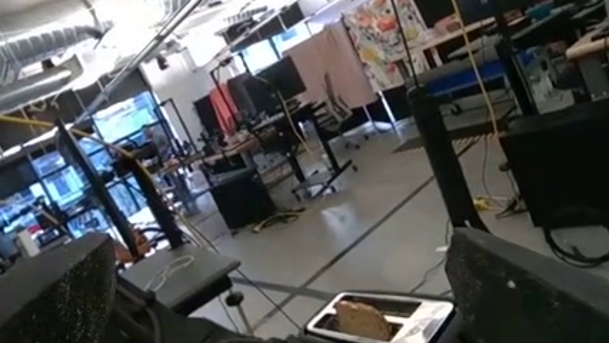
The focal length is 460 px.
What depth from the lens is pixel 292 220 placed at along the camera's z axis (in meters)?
4.571

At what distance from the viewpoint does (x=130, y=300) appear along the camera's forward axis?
1.636ft

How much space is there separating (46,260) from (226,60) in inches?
205.58

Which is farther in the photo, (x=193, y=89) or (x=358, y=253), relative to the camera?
(x=193, y=89)

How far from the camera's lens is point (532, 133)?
2455mm

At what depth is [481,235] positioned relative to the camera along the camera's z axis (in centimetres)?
10.3

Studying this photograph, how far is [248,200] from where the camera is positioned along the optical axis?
5013 mm

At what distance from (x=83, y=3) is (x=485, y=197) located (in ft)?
13.179

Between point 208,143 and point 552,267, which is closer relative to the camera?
point 552,267

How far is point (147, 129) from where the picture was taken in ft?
16.322

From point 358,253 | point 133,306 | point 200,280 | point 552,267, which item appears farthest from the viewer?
point 358,253

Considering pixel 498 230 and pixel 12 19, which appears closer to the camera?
pixel 498 230

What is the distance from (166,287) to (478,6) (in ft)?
8.590

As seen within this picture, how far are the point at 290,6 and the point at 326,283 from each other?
3.436m

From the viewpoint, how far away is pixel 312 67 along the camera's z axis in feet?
16.103

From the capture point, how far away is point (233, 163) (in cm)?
513.7

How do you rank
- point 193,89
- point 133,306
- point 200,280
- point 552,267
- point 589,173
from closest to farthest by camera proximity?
point 552,267
point 133,306
point 200,280
point 589,173
point 193,89

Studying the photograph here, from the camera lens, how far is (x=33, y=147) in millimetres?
4394

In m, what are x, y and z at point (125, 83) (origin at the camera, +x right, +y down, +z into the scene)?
(-2.011, -0.984, 4.954)

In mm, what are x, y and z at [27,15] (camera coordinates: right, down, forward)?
(-2634, -1495, 4067)

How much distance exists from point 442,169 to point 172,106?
3.371m

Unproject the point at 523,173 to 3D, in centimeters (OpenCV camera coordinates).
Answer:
(111.1, 0.9, 253.9)

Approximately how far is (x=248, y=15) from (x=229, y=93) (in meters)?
0.963
